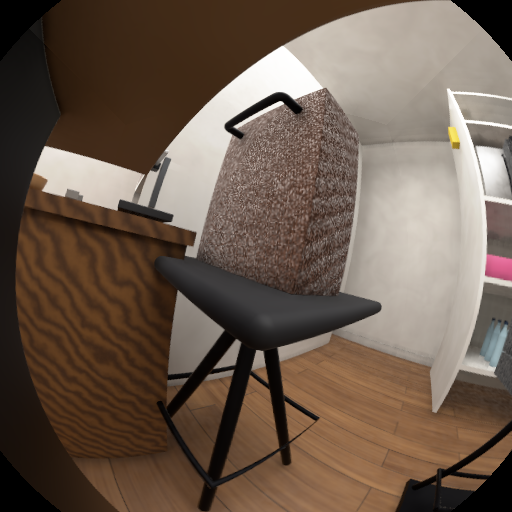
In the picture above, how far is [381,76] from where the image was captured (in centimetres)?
100.9

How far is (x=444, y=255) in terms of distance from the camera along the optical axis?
1364mm

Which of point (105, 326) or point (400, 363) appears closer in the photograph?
point (105, 326)

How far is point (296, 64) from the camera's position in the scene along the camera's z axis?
97.3cm

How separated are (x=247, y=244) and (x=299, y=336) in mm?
209

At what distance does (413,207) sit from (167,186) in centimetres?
243.2

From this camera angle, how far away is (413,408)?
2.120ft

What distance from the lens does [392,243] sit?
1857 mm

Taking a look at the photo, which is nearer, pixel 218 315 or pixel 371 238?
pixel 218 315

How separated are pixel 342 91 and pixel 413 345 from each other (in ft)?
9.41

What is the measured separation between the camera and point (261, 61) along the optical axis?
77.6 centimetres

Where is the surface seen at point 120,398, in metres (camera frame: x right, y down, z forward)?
(-0.312, 0.329, 0.282)

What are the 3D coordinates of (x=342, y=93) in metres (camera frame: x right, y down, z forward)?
(0.962, -1.807, 1.464)

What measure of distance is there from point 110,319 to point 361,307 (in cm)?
44.3

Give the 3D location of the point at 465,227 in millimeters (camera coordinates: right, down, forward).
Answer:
(1716, -233, 901)

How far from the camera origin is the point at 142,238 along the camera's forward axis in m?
0.31

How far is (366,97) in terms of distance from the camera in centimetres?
137.8

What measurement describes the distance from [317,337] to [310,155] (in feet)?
5.56

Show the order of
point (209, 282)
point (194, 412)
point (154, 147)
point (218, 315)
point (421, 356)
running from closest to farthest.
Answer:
point (154, 147)
point (218, 315)
point (209, 282)
point (194, 412)
point (421, 356)

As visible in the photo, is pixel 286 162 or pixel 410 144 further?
pixel 410 144

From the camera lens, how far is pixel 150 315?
13.12 inches

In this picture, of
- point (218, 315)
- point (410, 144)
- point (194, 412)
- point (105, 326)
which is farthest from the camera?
point (410, 144)

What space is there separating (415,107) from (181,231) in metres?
2.59
